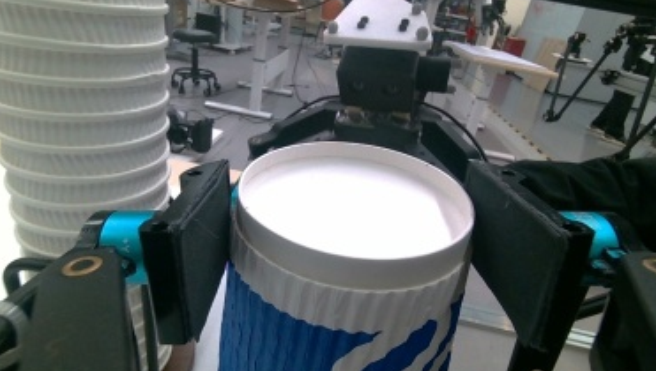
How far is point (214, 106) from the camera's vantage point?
2.697m

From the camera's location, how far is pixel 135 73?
0.167m

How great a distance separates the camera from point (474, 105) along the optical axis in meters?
2.678

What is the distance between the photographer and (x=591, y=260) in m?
0.075

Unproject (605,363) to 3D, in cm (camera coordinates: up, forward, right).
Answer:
(-3.0, 6.7, 4.7)

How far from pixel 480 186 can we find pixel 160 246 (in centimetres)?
7.6

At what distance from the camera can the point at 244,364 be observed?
0.092 metres

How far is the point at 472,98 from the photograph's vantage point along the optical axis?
2.712 meters

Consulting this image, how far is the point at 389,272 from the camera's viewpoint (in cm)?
7.4

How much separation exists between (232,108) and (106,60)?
8.717 ft

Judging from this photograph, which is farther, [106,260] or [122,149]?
[122,149]

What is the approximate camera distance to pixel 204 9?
12.776ft

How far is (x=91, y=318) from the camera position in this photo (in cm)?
5.3

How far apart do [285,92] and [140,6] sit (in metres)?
3.206

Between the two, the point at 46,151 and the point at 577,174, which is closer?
the point at 46,151

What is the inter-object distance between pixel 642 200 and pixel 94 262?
18.08 inches

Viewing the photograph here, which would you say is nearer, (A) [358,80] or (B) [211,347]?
(A) [358,80]

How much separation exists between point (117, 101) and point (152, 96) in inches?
0.75

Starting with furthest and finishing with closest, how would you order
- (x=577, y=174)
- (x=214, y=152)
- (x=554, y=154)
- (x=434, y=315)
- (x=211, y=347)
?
(x=554, y=154) > (x=214, y=152) > (x=577, y=174) > (x=211, y=347) > (x=434, y=315)

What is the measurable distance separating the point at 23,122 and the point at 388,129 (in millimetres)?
171

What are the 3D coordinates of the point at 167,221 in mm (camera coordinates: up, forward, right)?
(-7, 71, -30)

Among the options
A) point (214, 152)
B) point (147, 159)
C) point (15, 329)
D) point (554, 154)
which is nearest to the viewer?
point (15, 329)

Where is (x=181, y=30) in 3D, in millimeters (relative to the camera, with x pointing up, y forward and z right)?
(1163, 2826, -1104)
